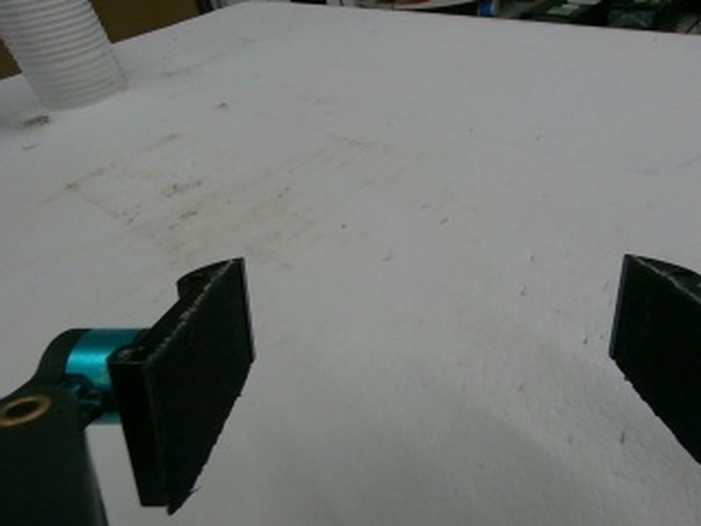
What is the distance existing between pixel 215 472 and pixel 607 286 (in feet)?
0.461

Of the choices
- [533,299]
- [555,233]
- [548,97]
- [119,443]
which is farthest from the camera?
[548,97]

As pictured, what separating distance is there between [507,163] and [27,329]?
0.731ft

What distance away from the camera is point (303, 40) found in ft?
1.498

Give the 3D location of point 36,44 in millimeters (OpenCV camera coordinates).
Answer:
(-235, -163, 370)

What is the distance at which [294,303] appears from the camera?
0.182 meters

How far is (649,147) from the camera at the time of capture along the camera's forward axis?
22.5cm

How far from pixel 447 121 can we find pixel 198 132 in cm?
16.4

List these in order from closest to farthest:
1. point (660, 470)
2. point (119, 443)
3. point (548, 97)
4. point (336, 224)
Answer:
point (660, 470) → point (119, 443) → point (336, 224) → point (548, 97)

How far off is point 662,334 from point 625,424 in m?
0.059

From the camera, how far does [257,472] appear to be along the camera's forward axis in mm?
133

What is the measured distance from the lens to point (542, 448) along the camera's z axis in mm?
124

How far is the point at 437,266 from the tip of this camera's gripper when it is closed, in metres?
0.075

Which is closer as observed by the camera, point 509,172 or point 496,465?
point 496,465

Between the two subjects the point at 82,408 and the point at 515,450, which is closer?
the point at 82,408

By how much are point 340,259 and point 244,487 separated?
3.71 inches

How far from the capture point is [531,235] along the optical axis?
0.622ft

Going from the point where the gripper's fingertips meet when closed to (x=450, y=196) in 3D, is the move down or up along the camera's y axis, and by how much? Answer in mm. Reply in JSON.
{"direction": "up", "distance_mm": 37}

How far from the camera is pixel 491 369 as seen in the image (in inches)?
5.70

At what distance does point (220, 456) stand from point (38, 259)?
155 millimetres

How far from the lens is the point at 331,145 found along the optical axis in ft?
0.907

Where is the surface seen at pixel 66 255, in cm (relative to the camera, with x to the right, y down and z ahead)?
(-13.3, -0.4, 23.2)

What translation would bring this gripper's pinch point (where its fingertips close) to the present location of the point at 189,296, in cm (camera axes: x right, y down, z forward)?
(-4.3, -0.1, -2.9)

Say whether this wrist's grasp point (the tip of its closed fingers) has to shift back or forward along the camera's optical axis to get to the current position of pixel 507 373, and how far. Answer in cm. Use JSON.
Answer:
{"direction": "forward", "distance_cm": 3.1}

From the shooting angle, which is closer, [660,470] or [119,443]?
[660,470]

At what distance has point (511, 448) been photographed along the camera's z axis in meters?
0.125

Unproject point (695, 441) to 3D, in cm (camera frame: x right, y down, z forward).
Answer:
(5.5, 2.9, 7.2)
